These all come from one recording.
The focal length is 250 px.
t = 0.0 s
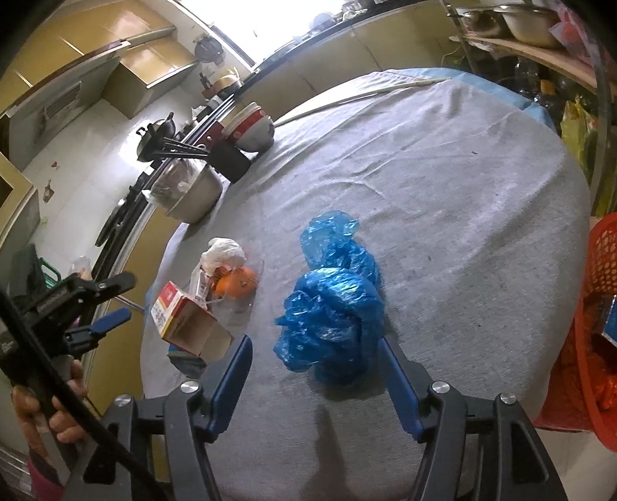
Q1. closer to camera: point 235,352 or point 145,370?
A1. Point 235,352

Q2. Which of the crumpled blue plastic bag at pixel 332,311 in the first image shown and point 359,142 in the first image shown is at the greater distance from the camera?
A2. Point 359,142 in the first image shown

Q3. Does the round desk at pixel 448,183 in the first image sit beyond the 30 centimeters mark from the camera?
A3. No

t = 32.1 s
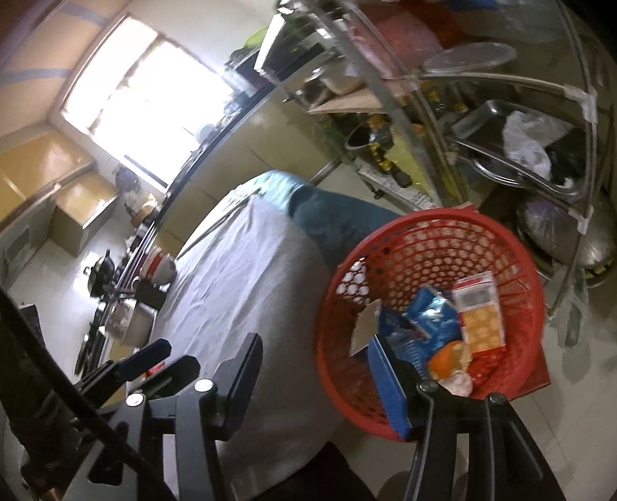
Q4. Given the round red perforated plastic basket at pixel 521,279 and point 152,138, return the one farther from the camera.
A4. Point 152,138

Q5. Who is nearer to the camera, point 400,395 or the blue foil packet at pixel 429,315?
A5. Point 400,395

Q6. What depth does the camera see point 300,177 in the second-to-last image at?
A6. Approximately 36.7 centimeters

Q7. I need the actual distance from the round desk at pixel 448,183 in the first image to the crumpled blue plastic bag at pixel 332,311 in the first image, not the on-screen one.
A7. Approximately 16.2 centimeters

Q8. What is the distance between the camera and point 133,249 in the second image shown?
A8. Approximately 161.4 centimeters

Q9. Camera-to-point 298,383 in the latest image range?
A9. Approximately 22.6 centimeters

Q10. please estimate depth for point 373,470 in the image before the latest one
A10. Approximately 10.6 centimeters

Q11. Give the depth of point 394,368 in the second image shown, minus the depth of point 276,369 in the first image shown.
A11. -11.5 centimeters

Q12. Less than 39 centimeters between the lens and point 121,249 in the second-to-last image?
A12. No

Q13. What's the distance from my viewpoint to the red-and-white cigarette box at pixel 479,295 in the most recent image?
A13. Approximately 19.7 centimeters

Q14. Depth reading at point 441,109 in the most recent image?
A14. Approximately 58.7 centimeters

